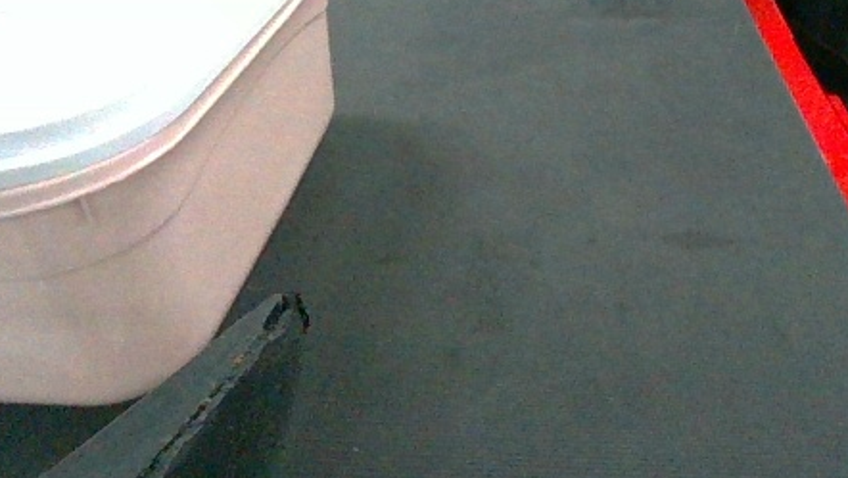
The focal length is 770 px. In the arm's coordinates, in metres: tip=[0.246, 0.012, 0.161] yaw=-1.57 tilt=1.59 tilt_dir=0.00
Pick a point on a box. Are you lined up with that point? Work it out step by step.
Box: at (108, 244)
Spot straight below the gripper: below the picture
Gap right in the picture ~ -0.172 m
Gap up in the picture ~ 0.151 m
Picture right, in the arm's axes = (cos(yaw), sin(yaw)) = (cos(-1.57), sin(-1.57)) = (0.001, -1.000)
Picture up, in the arm's axes = (-sin(yaw), cos(yaw)) = (1.000, 0.001)
Move = gap right * picture right + gap up * picture up = -0.172 * (0.001, -1.000) + 0.151 * (1.000, 0.001) = (0.151, 0.172) m
New position = tip + move = (0.246, 0.012) + (0.151, 0.172) = (0.397, 0.184) m
Distance to move = sqrt(0.151**2 + 0.172**2) = 0.229 m
Lined up (within 0.02 m)? 0.229 >= 0.02, so no
